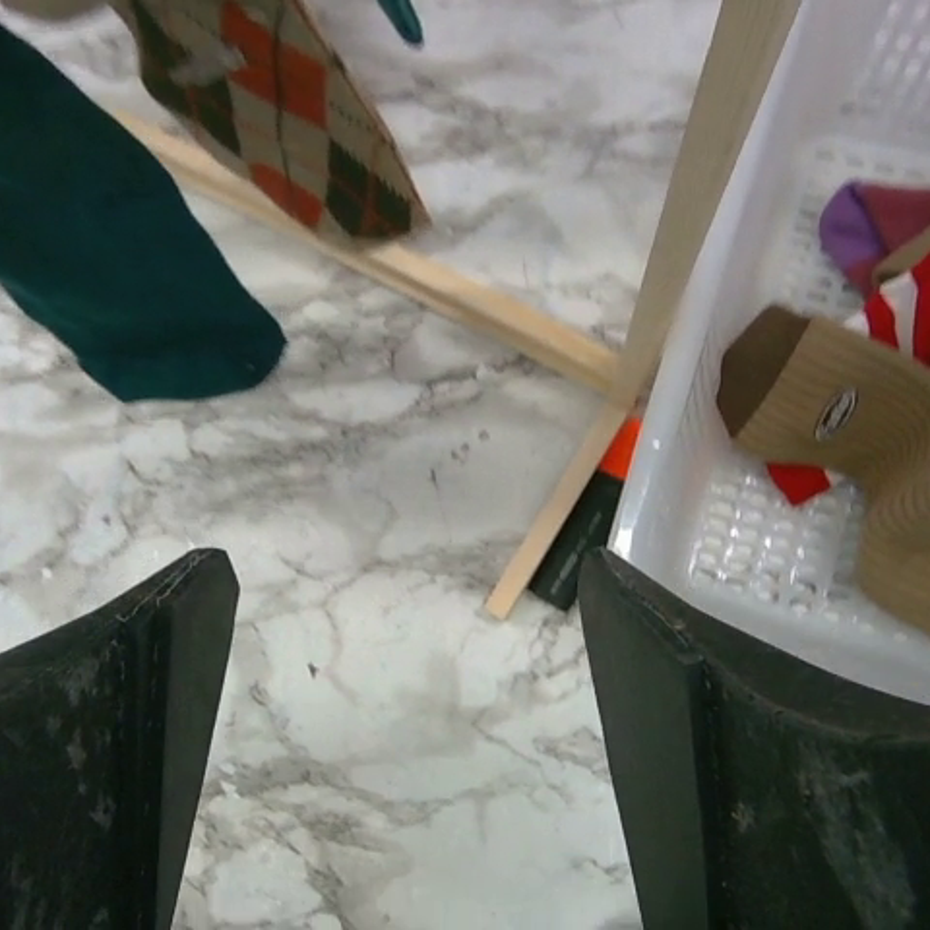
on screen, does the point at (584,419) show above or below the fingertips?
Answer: above
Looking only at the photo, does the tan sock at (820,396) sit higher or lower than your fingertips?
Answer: higher
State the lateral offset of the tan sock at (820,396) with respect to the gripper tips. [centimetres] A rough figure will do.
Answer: 18 cm to the right
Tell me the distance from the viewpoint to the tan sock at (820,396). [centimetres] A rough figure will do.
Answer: 34 cm
